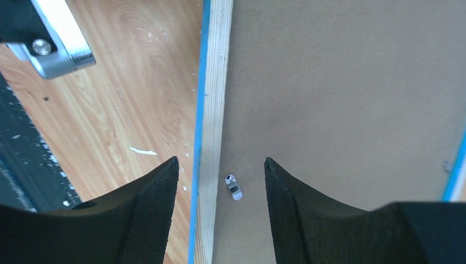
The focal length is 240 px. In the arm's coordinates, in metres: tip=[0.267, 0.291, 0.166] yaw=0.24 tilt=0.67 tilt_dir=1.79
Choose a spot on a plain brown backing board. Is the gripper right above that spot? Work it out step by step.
Plain brown backing board: pixel (327, 124)
Spot straight below the gripper: (224, 123)
Gap right in the picture ≈ 0.083 m
Gap up in the picture ≈ 0.018 m
Picture right, in the arm's axes = (cos(yaw), sin(yaw)) = (cos(0.24), sin(0.24)) = (0.971, 0.238)
Picture up, in the arm's axes = (-sin(yaw), cos(yaw)) = (-0.238, 0.971)
Move = gap right × picture right + gap up × picture up = 0.083 × (0.971, 0.238) + 0.018 × (-0.238, 0.971) = (0.076, 0.037) m
New position = tip + move = (0.267, 0.291) + (0.076, 0.037) = (0.343, 0.328) m
Distance to move = √(0.076² + 0.037²) = 0.085 m
Lined up (within 0.02 m)? 0.085 ≥ 0.02, so no
